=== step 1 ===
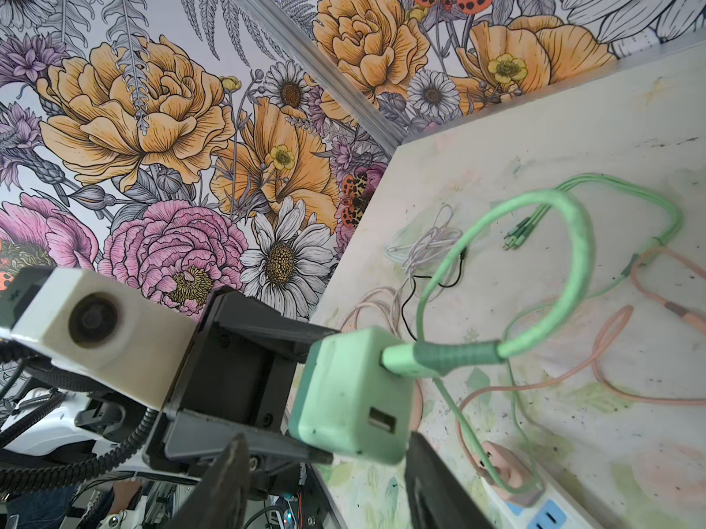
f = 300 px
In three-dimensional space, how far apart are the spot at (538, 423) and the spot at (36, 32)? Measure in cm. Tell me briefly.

96.5 centimetres

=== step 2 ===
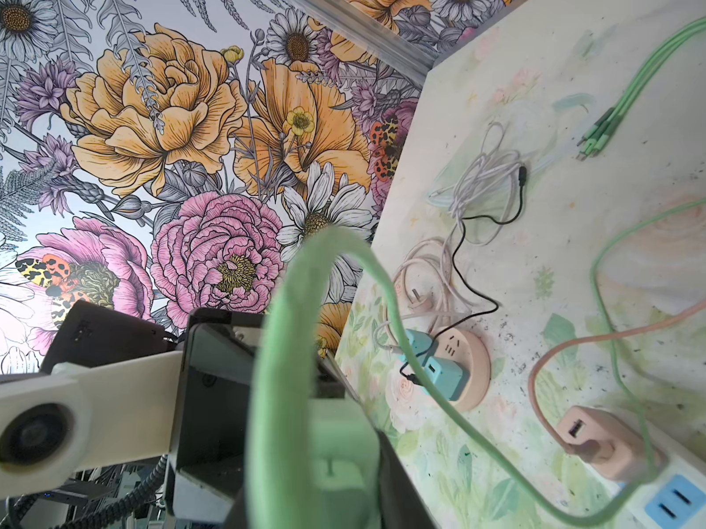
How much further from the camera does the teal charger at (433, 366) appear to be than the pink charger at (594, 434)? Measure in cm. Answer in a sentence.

It's 14.5 centimetres deeper.

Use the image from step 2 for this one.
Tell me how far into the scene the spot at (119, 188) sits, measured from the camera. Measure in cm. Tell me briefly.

Somewhere near 59.3 centimetres.

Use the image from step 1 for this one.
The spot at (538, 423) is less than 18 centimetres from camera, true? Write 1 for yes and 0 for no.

0

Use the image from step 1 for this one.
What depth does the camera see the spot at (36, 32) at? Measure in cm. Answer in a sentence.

I'd say 51.1 centimetres.

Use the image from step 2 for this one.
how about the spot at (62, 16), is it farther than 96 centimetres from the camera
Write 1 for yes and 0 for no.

0

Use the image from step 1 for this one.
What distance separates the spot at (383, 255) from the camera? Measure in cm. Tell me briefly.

Roughly 66.6 centimetres from the viewpoint.

